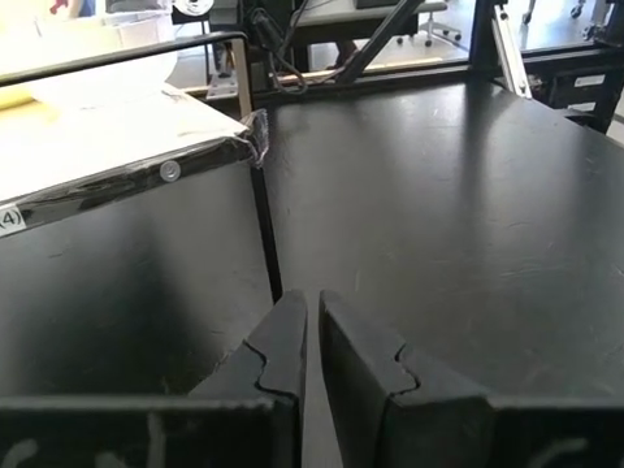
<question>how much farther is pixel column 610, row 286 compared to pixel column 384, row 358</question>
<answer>20.9 cm.</answer>
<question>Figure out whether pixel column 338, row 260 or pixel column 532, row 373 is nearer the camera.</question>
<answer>Going with pixel column 532, row 373.</answer>
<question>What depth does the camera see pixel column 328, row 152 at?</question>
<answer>Depth: 48.5 cm.</answer>
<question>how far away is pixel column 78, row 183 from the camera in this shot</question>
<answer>13.0 cm or so.</answer>
